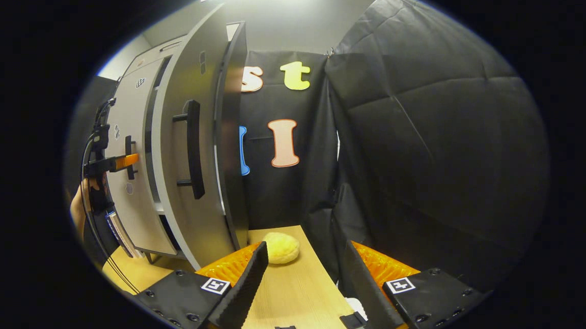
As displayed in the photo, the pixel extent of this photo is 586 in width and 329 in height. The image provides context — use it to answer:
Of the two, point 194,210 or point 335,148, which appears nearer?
point 194,210

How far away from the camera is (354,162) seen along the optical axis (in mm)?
756

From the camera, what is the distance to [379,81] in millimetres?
404

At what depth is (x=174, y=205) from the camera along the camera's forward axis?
0.501ft

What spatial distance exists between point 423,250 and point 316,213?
0.680 meters

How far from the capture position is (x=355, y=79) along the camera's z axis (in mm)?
557

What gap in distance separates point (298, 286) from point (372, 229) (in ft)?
1.475

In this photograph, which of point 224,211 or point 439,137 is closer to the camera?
point 439,137

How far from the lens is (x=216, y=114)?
345 mm

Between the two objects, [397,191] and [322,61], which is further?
[322,61]

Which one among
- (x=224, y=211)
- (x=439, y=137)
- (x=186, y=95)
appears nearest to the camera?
(x=186, y=95)

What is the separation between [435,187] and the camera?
27.8cm

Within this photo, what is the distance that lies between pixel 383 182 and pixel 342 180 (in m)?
0.380

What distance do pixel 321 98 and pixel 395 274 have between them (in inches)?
39.65

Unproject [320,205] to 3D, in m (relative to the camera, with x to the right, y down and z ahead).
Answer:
(0.162, 0.273, 0.931)

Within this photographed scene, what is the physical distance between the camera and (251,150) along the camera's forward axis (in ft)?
2.761

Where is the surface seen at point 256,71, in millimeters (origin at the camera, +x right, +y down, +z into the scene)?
(-232, -638, 823)

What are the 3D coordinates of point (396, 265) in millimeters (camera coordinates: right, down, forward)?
(70, 77, 74)

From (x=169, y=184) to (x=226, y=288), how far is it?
0.489 ft

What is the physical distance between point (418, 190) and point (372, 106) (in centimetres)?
34.1

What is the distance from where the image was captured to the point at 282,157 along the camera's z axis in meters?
0.885

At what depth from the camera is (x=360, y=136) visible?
610mm

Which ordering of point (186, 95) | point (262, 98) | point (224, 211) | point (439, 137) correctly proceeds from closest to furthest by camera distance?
point (186, 95), point (439, 137), point (224, 211), point (262, 98)
